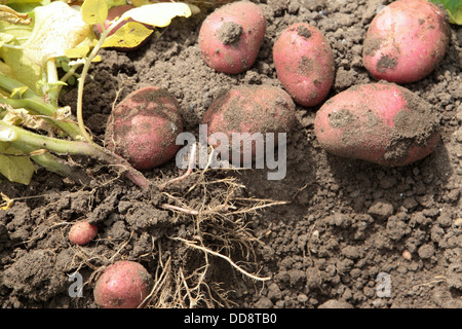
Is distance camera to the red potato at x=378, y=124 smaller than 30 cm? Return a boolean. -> false
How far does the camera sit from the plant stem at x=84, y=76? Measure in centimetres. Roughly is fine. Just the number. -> 56
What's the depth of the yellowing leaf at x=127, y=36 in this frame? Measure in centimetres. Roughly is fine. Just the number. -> 58
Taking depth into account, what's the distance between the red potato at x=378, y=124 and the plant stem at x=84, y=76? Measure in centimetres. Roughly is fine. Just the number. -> 25
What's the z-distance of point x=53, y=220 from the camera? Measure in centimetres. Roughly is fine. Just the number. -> 58
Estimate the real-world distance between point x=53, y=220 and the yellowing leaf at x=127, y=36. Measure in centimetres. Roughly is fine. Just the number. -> 17
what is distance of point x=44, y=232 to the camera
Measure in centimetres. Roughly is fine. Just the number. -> 57
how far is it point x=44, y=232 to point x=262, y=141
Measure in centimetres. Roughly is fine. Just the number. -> 20
